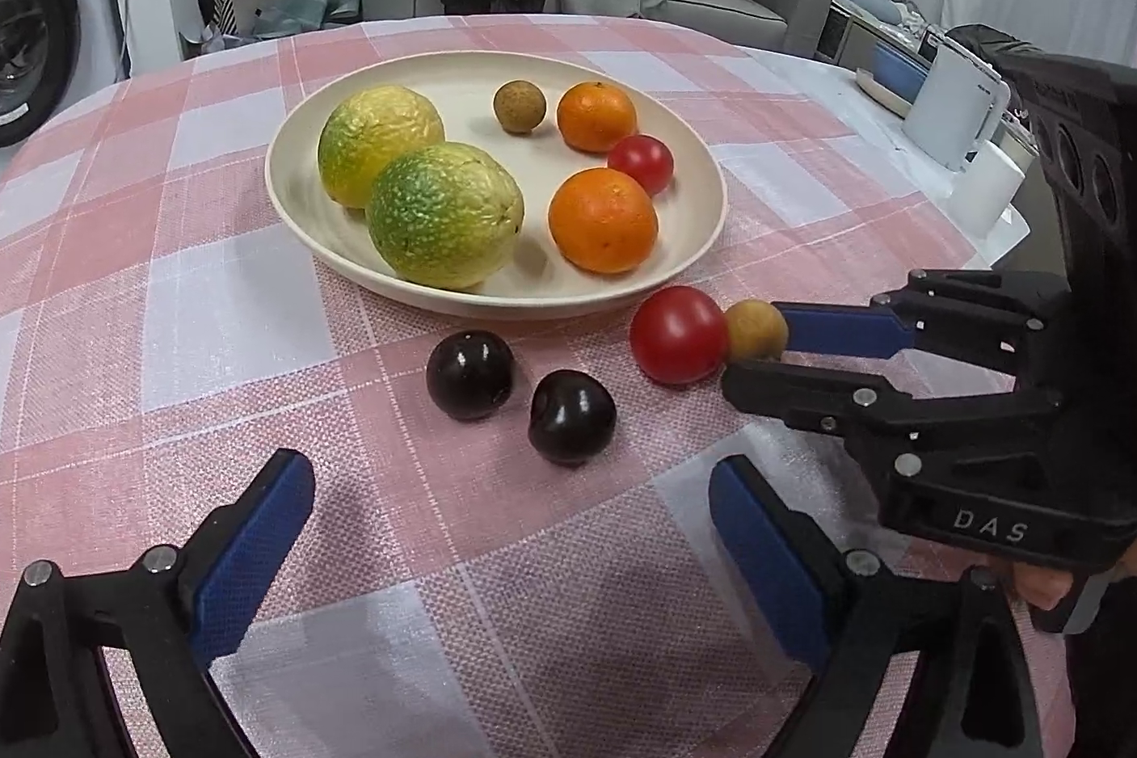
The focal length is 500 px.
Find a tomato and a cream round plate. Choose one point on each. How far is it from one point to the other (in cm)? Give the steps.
Tomato: at (677, 326), depth ≈ 14.3 cm
Cream round plate: at (538, 283), depth ≈ 17.5 cm
Offset across the image ≈ 4.3 cm
Depth offset = 17.5 - 14.3 = 3.2 cm
Straight-line distance = sqrt(offset across the image^2 + depth offset^2) = sqrt(4.3^2 + 3.2^2) = 5.4 cm
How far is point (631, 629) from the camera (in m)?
0.106
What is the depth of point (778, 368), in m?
0.132
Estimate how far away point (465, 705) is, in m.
0.091
